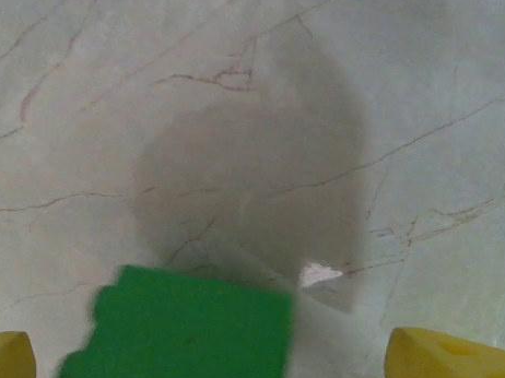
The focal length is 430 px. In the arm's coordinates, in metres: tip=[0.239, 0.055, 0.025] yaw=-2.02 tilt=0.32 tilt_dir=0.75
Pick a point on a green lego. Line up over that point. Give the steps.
Green lego: pixel (178, 358)
Spot straight below the gripper: (208, 352)
Offset right in the picture ~ -0.004 m
Offset up in the picture ~ 0.005 m
Picture right, in the arm's axes = (cos(yaw), sin(yaw)) = (cos(-2.02), sin(-2.02)) = (-0.434, -0.901)
Picture up, in the arm's axes = (-sin(yaw), cos(yaw)) = (0.901, -0.434)
Move = offset right * picture right + offset up * picture up = -0.004 * (-0.434, -0.901) + 0.005 * (0.901, -0.434) = (0.006, 0.001) m
Target = tip + move = (0.239, 0.055) + (0.006, 0.001) = (0.245, 0.056) m
Length of the move = sqrt(0.006**2 + 0.001**2) = 0.006 m
Already lined up (within 0.02 m)? 0.006 < 0.02, so yes
